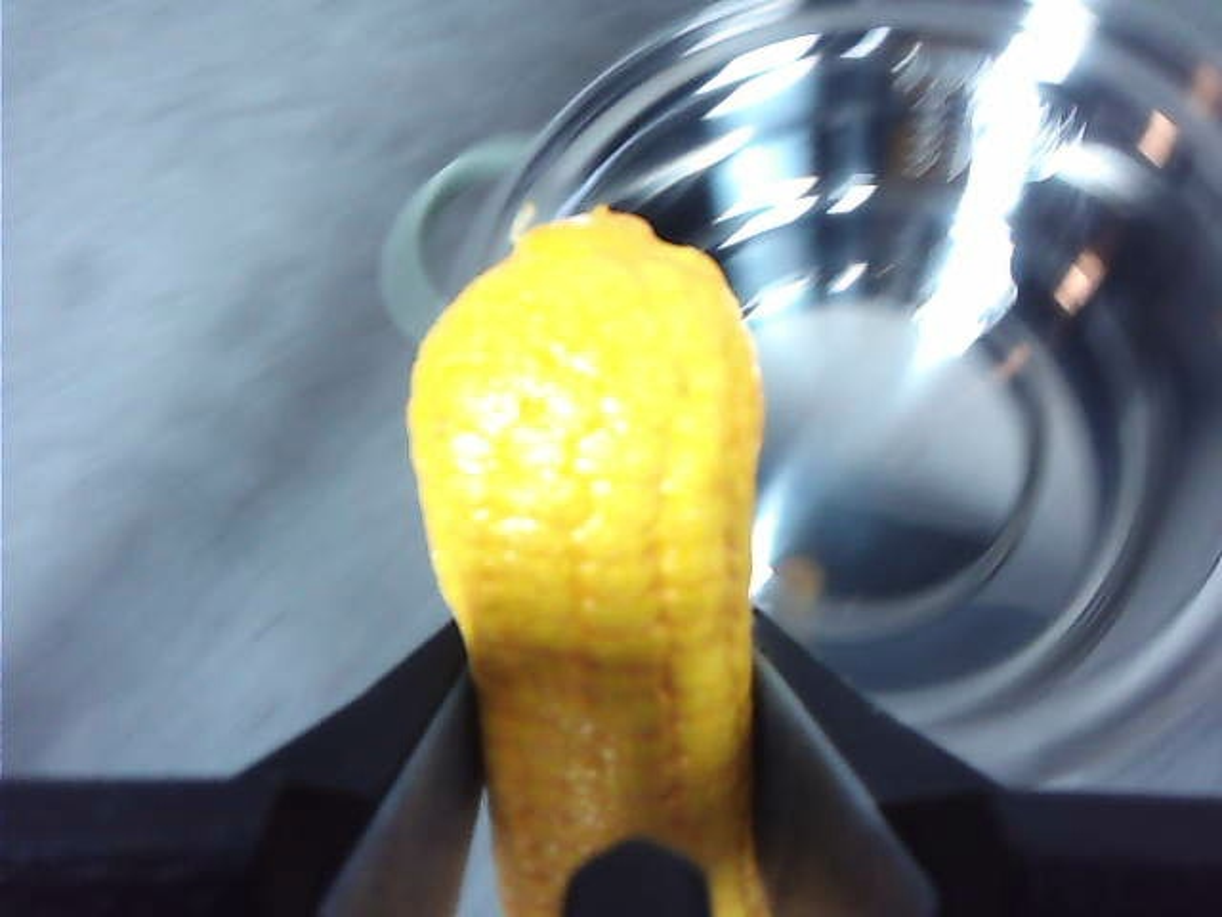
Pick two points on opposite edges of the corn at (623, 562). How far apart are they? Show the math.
Real size ≈ 3.7 cm
Opposite edges: (433, 564), (748, 561)
Size in pixels = √((748 − 433)² + (564 − 561)²) = 315 px
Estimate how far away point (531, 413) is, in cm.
8.9
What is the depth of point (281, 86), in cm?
48.5
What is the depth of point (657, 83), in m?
0.269
